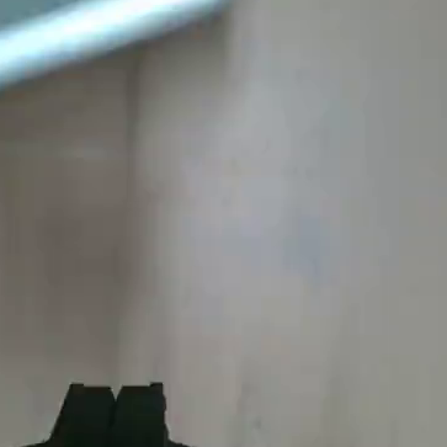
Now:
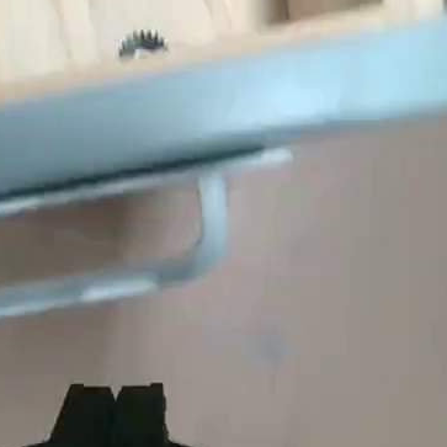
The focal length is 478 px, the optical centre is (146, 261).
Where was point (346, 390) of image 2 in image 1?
[396, 284]
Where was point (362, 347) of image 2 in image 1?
[408, 234]
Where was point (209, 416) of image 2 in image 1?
[251, 329]
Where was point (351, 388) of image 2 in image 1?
[401, 280]
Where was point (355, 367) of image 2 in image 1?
[403, 257]
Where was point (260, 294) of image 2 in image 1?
[290, 189]
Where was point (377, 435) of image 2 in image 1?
[435, 329]
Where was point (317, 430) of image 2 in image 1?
[369, 331]
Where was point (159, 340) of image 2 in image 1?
[188, 252]
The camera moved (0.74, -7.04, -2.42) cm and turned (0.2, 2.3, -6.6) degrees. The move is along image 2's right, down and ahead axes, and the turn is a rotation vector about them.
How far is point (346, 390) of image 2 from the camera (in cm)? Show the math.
Match in image 1: (396, 284)
Lens distortion: small
Corrected for the turn = (396, 284) rotated by (-0.2, -2.3, 6.6) degrees = (368, 312)
Disparity in y = 312 - 390 = -78 px
Pixels from centre = 312 - 261 = 51 px
Depth = (focal length * move down - pixels from centre * move ahead) / disparity = (478 * (-7.04) - 51 * (-2.42)) / (-78) = (-3365.12 - (-123.42)) / (-78) = -3241.7 / (-78) = 41.6 cm
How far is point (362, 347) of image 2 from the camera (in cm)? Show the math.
Match in image 1: (408, 234)
Lens distortion: small
Corrected for the turn = (408, 234) rotated by (-0.2, -2.3, 6.6) degrees = (385, 265)
Disparity in y = 265 - 347 = -82 px
Pixels from centre = 265 - 261 = 4 px
Depth = (focal length * move down - pixels from centre * move ahead) / disparity = (478 * (-7.04) - 4 * (-2.42)) / (-82) = (-3365.12 - (-9.68)) / (-82) = -3355.44 / (-82) = 40.9 cm
